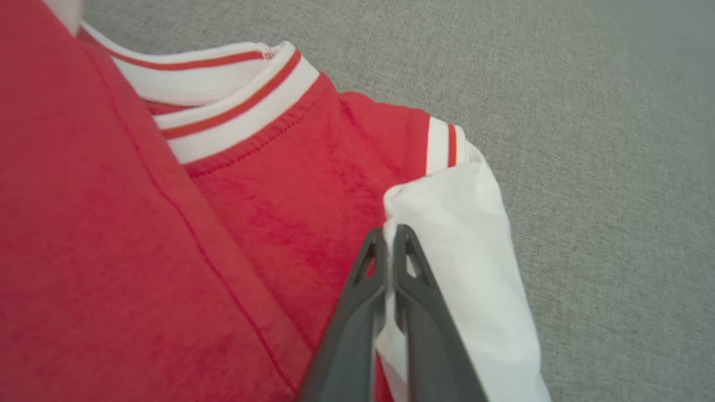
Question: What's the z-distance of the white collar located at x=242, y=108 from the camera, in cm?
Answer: 12.6 cm

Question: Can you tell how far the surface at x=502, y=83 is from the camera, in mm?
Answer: 176 mm

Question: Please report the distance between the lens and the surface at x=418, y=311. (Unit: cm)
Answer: 7.0 cm

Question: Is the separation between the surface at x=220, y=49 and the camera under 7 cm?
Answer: nope

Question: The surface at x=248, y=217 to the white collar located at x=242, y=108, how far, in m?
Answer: 0.042 m

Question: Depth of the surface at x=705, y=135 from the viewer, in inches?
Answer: 7.5 in

